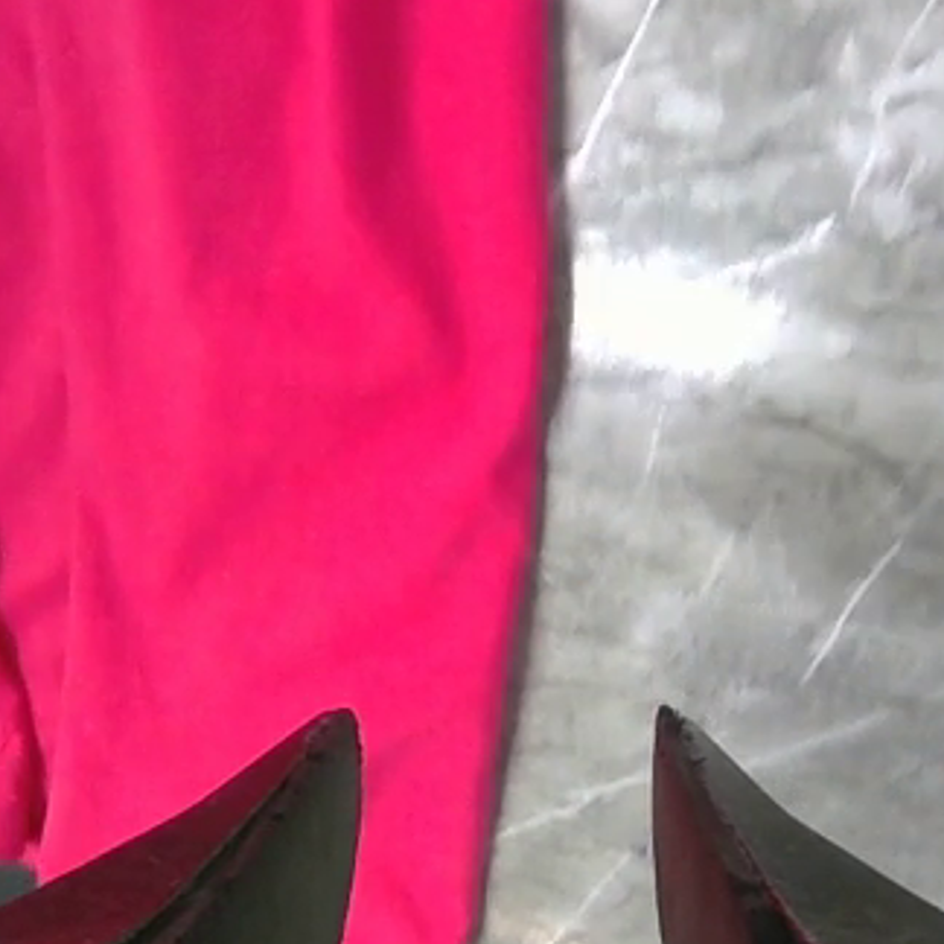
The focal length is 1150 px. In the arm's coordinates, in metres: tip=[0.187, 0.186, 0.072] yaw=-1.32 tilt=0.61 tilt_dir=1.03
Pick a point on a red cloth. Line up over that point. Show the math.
Red cloth: pixel (100, 240)
Spot straight below the gripper: (672, 562)
Gap right in the picture ≈ -0.105 m
Gap up in the picture ≈ 0.050 m
Picture right, in the arm's axes = (cos(yaw), sin(yaw)) = (cos(-1.32), sin(-1.32)) = (0.248, -0.969)
Picture up, in the arm's axes = (-sin(yaw), cos(yaw)) = (0.969, 0.248)
Move = gap right · picture right + gap up · picture up = -0.105 · (0.248, -0.969) + 0.050 · (0.969, 0.248) = (0.022, 0.114) m
Goal = tip + move = (0.187, 0.186) + (0.022, 0.114) = (0.209, 0.300) m
Length of the move = √(0.022² + 0.114²) = 0.116 m
Already lined up (within 0.02 m)? 0.116 ≥ 0.02, so no
